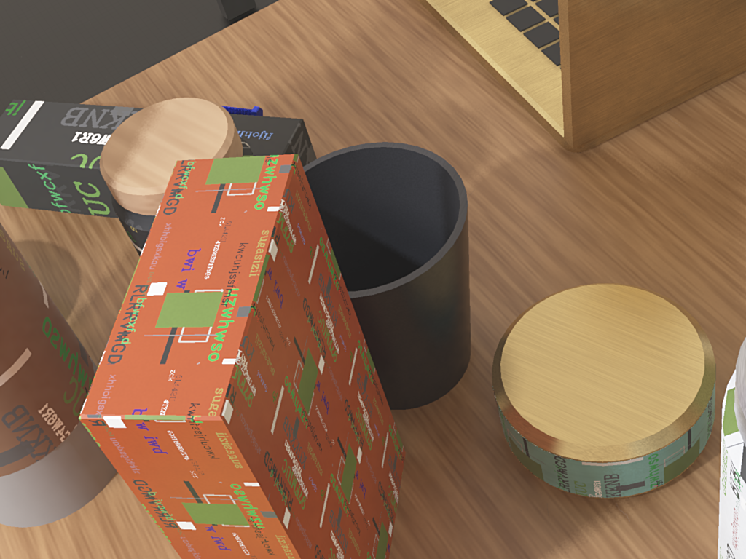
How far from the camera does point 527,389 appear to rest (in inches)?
16.79

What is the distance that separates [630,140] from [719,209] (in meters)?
0.064

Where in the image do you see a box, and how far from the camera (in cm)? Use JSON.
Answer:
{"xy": [247, 377], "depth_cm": 29.3}

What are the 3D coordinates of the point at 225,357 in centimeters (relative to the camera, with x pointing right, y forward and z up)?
(-3.8, 28.8, -2.0)

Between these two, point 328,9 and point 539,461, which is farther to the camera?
point 328,9

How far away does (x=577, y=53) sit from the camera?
1.630 ft

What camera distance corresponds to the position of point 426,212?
0.465 m

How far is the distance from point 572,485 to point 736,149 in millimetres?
204

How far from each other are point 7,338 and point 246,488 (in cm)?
15.3

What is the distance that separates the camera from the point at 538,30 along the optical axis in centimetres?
60.4

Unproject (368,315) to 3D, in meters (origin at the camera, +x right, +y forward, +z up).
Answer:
(-0.002, 0.412, -0.013)

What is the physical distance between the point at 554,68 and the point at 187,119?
0.738ft

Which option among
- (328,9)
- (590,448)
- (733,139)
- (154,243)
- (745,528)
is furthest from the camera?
(328,9)

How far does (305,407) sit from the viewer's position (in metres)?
0.338

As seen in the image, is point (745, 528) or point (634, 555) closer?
point (745, 528)

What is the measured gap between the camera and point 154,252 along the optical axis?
0.320 metres

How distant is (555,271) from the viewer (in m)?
0.508

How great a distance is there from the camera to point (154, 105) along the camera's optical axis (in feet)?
1.479
